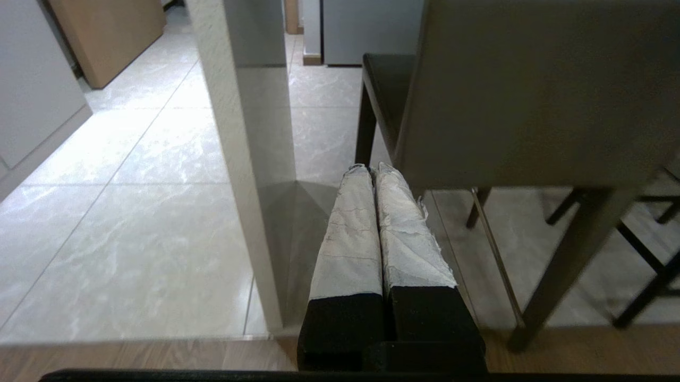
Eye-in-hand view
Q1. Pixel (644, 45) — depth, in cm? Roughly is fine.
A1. Maybe 35 centimetres.

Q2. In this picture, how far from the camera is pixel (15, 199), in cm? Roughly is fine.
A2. The depth is 120 centimetres.

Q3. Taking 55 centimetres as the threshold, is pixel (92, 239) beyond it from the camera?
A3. yes

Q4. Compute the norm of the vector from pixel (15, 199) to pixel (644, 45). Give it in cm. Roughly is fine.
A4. Approximately 169 centimetres.

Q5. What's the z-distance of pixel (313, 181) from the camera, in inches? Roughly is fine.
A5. Somewhere near 51 inches.

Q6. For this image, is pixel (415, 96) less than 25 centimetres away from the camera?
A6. no

